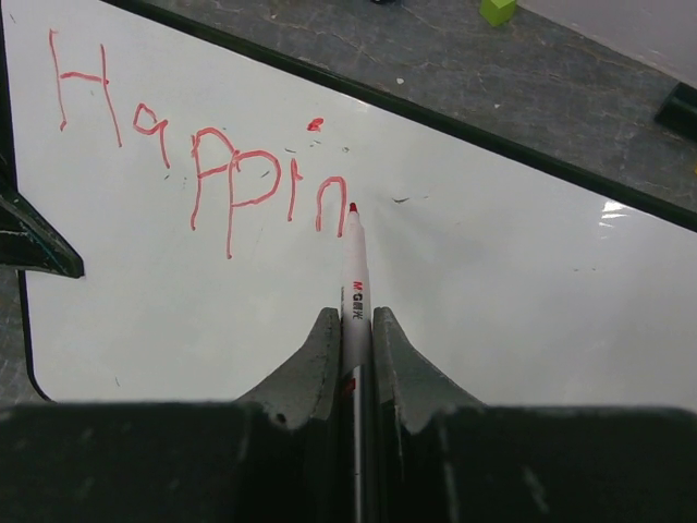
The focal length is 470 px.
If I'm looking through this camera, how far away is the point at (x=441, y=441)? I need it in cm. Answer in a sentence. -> The distance between the lens and the point at (x=441, y=441) is 3.3 centimeters.
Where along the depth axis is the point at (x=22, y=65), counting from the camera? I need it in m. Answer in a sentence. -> Relative to the camera, the point at (x=22, y=65) sits at a depth of 0.241 meters.
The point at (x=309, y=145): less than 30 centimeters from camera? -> Yes
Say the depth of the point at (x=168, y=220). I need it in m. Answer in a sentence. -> Seen from the camera, the point at (x=168, y=220) lies at a depth of 0.248 meters.
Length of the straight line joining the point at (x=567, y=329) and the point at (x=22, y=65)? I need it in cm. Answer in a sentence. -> The actual distance between the point at (x=567, y=329) and the point at (x=22, y=65) is close to 29.0 centimeters.
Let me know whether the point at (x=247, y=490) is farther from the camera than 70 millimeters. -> No
